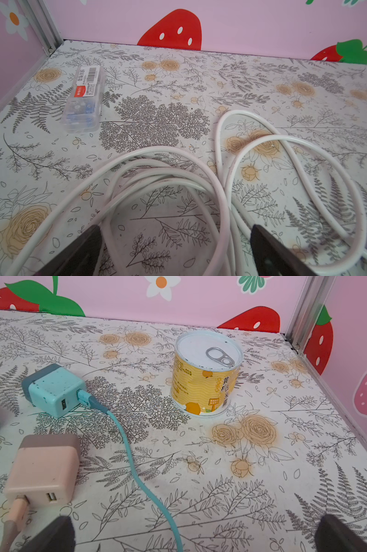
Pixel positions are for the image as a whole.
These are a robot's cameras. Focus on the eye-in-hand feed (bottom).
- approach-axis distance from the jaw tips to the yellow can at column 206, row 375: 164 millimetres
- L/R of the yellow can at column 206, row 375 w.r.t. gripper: right
